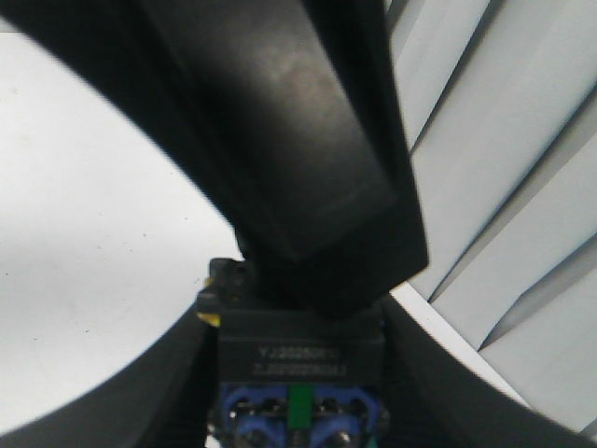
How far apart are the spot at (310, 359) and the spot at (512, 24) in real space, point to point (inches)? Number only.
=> 17.7
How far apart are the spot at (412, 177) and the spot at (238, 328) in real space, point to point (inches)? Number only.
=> 1.7
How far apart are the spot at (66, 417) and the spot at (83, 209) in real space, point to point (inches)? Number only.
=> 17.6
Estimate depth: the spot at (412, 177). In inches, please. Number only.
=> 2.6
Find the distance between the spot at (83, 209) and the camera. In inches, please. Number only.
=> 18.4
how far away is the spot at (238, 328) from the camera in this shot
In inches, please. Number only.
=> 3.4
